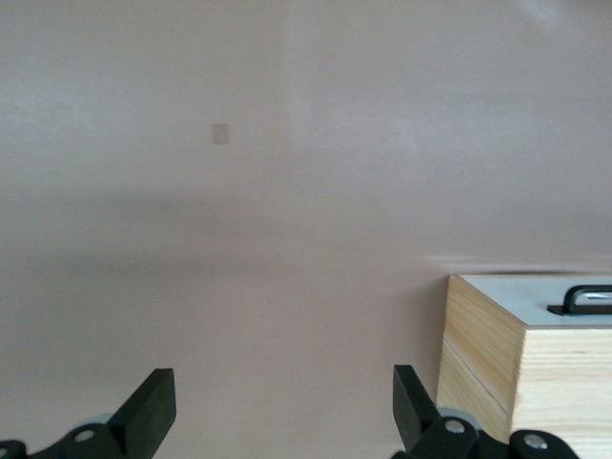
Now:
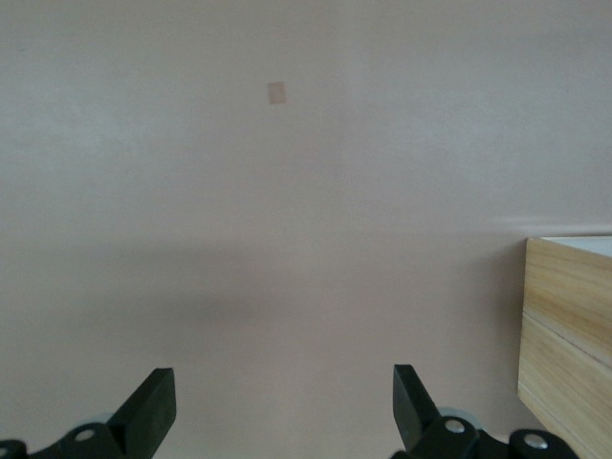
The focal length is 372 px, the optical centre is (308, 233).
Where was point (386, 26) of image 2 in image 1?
[328, 76]
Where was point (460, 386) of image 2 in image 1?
[386, 402]
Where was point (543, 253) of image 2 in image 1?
[460, 293]
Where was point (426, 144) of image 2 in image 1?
[362, 189]
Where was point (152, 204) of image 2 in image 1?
[96, 235]
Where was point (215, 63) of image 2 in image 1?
[159, 102]
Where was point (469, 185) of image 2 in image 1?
[400, 227]
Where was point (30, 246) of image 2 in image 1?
out of view
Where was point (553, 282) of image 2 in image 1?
[465, 320]
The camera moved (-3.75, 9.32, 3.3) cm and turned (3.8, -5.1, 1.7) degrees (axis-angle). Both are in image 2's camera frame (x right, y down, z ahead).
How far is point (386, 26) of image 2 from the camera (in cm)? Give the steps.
Match in image 1: (328, 76)
Lens distortion: small
Corrected for the turn = (328, 76) rotated by (-3.8, 5.1, -1.7) degrees = (356, 102)
Disparity in y = 102 - 26 = 76 px
Pixels from centre = 102 - 233 = -131 px
Depth = (focal length · move down - pixels from centre · move ahead) / disparity = (372 · 9.32 - (-131) · 3.3) / 76 = (3467.04 - (-432.3)) / 76 = 3899.34 / 76 = 51.3 cm
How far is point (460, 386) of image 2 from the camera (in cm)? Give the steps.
Match in image 1: (386, 402)
Lens distortion: small
Corrected for the turn = (386, 402) rotated by (-3.8, 5.1, -1.7) degrees = (430, 434)
Disparity in y = 434 - 386 = 48 px
Pixels from centre = 434 - 233 = 201 px
Depth = (focal length · move down - pixels from centre · move ahead) / disparity = (372 · 9.32 - 201 · 3.3) / 48 = (3467.04 - 663.3) / 48 = 2803.74 / 48 = 58.4 cm
